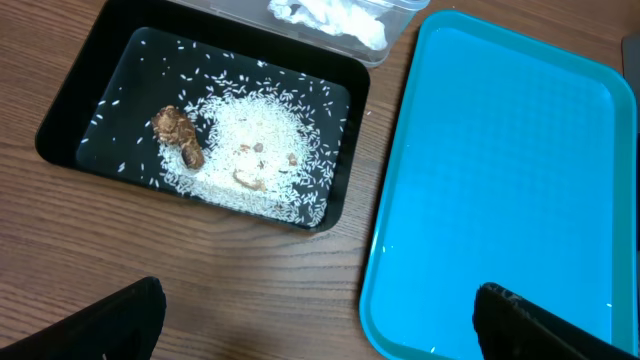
Operator: From the camera's perspective on the wrist, up or down to point at the shallow black tray at (94,81)?
Robot: up
Operator: What lateral correction lines the TCP up with the shallow black tray at (94,81)? (Unit: centimetres)
Robot: left by 21.9
